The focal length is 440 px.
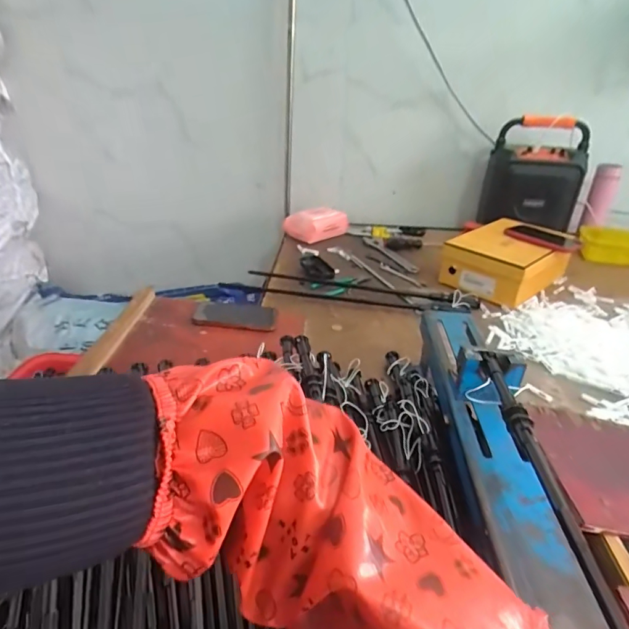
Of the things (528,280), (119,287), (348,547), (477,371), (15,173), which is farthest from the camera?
(119,287)

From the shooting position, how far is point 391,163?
1.357 m

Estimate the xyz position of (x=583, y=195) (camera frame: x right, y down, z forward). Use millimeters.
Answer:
(787, -350, 1290)

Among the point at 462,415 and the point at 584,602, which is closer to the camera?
the point at 584,602

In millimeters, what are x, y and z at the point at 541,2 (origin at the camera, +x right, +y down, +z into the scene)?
(598, -822, 1158)

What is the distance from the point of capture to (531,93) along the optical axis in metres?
1.278

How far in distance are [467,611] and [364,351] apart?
60.0cm

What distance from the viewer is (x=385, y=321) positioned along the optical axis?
0.868m

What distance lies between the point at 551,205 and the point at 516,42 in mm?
459

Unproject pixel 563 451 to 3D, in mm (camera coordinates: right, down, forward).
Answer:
(270, 148, 477)

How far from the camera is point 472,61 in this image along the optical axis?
1.261 metres

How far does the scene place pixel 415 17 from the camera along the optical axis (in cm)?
120.3

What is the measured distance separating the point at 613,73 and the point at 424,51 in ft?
1.706

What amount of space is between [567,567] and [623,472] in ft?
0.608

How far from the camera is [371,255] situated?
3.870ft

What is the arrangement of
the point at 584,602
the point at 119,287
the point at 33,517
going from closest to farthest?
the point at 33,517 → the point at 584,602 → the point at 119,287

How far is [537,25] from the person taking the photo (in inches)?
46.76

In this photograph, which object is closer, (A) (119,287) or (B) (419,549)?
(B) (419,549)

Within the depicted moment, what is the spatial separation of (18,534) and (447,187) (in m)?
1.397

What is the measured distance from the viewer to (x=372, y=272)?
3.566 ft

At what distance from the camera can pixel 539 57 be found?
1230mm

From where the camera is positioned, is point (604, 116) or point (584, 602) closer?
point (584, 602)

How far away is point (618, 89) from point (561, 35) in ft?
0.735
